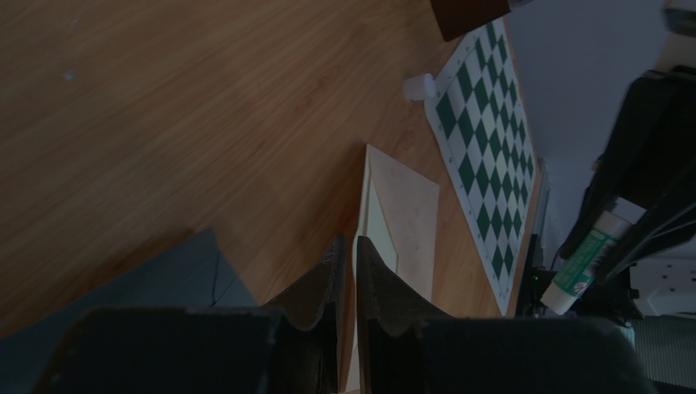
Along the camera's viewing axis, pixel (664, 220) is 20.9 cm out.
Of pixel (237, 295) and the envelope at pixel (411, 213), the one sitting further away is the envelope at pixel (411, 213).
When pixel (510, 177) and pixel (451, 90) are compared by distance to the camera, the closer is pixel (451, 90).
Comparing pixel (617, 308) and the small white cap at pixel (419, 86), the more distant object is pixel (617, 308).
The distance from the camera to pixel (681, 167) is 22.4 cm.
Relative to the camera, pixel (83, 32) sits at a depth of 12.0 cm.
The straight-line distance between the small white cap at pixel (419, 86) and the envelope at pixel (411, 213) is 10.2 cm.
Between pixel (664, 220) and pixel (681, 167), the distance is 4.3 cm.
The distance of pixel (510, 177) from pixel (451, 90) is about 22.4 cm.
